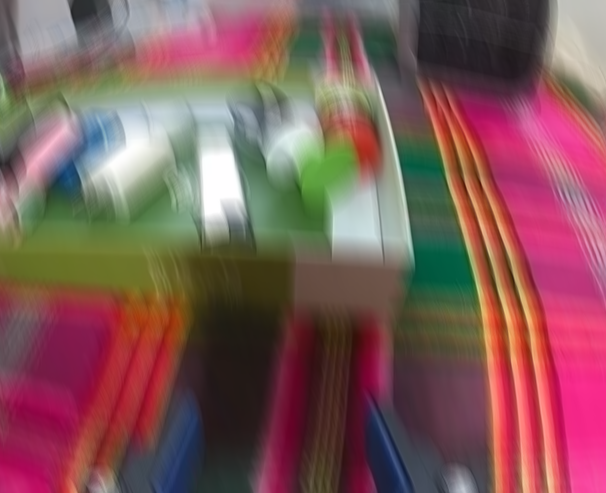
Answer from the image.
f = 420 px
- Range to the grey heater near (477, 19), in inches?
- roughly 9.6 inches
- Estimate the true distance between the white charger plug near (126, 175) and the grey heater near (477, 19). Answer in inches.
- roughly 9.8 inches
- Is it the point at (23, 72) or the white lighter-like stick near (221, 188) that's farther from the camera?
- the point at (23, 72)
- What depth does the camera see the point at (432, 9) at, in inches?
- roughly 9.8 inches
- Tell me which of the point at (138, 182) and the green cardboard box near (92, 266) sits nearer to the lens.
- the green cardboard box near (92, 266)
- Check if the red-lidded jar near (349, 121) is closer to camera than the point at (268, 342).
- no
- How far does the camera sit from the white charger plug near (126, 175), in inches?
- roughly 7.1 inches
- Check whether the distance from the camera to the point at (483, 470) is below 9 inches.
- yes
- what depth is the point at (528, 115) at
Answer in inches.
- roughly 11.3 inches
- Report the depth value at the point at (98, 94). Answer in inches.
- roughly 9.3 inches
